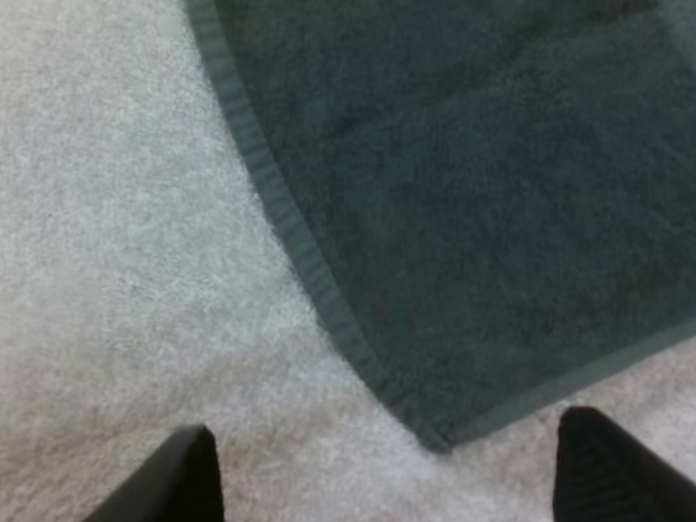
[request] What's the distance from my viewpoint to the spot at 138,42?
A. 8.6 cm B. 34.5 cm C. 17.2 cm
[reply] B. 34.5 cm
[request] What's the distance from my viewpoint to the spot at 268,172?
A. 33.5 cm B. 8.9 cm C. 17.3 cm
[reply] A. 33.5 cm
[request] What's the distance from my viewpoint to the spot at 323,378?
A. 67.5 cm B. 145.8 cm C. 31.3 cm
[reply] C. 31.3 cm
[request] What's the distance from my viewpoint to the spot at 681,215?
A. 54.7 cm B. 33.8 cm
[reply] B. 33.8 cm
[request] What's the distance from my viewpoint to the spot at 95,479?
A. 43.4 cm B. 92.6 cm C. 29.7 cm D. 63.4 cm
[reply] C. 29.7 cm
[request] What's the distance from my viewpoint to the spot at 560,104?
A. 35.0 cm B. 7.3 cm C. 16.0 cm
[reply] A. 35.0 cm
